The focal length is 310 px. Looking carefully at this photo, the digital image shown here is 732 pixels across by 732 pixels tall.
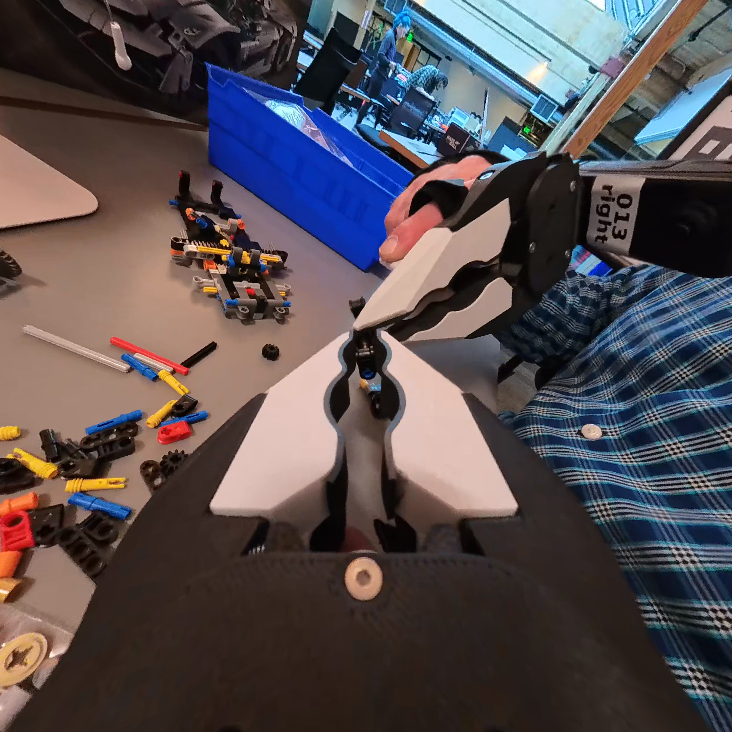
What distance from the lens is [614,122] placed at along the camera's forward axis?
4.86m

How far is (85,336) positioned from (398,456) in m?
0.22

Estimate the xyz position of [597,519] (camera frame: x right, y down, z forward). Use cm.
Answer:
(12.0, 8.0, 15.9)

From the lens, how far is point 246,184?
0.42 meters

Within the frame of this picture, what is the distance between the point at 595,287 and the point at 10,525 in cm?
47.4

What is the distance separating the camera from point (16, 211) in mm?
220

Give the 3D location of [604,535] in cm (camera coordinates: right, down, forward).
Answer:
(12.0, 8.6, 15.5)

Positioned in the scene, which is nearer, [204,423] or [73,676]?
[73,676]

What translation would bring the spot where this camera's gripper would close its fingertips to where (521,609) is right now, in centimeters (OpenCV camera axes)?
(2.3, 5.2, -10.6)

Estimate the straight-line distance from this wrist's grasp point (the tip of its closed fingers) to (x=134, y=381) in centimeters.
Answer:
14.4

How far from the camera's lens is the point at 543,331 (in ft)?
1.08

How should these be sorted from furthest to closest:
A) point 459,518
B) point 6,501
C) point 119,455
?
point 119,455, point 6,501, point 459,518

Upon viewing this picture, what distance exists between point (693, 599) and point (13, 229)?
16.94 inches

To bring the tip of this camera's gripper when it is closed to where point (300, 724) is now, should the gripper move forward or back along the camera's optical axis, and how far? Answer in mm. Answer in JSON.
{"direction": "back", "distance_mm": 115}

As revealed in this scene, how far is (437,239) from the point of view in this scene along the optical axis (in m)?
0.15

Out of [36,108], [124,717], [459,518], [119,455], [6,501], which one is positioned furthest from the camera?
[36,108]

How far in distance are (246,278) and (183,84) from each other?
1.336 feet

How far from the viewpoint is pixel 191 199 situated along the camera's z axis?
328mm

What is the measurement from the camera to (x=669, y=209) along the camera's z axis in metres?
0.14

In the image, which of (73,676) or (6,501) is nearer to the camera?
(73,676)

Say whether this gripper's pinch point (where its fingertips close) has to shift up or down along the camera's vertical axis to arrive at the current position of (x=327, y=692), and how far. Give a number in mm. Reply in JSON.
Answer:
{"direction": "down", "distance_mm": 57}

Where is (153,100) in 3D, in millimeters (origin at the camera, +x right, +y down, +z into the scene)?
(-307, -382, 443)

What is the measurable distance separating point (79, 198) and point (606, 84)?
6064 mm

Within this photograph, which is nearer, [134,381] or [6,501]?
[6,501]

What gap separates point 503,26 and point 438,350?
714.7 cm

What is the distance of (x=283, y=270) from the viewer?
33.5 centimetres

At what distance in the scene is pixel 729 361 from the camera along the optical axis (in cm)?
17.9
